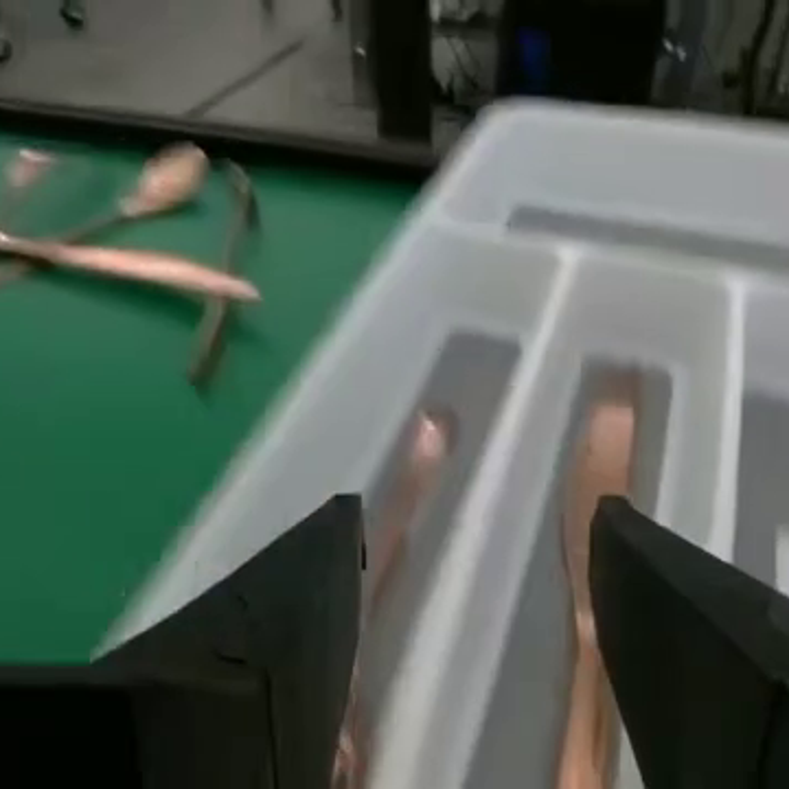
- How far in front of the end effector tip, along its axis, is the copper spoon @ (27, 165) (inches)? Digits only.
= 14.1
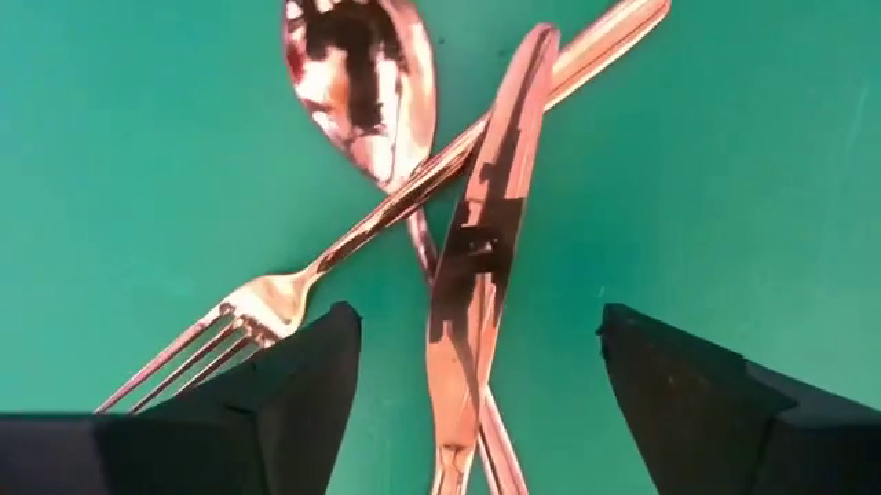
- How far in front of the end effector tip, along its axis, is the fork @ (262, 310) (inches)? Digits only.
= 0.5
